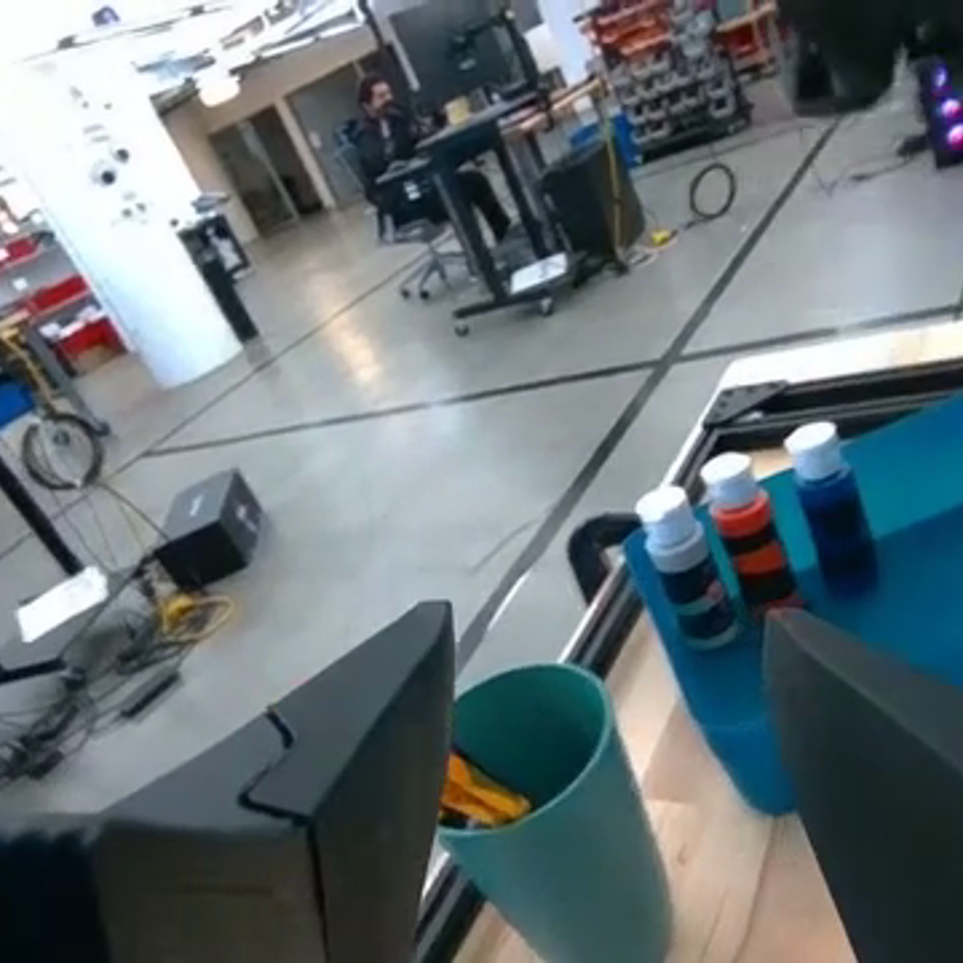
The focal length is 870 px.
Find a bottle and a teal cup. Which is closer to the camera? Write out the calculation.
Bottle: pixel (830, 498), depth: about 48.0 cm
Teal cup: pixel (563, 868), depth: about 30.9 cm
Compare the depths: 30.9 < 48.0
Closer: teal cup
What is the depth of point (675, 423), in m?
2.765
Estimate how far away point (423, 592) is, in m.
2.473
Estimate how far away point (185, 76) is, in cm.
584.3
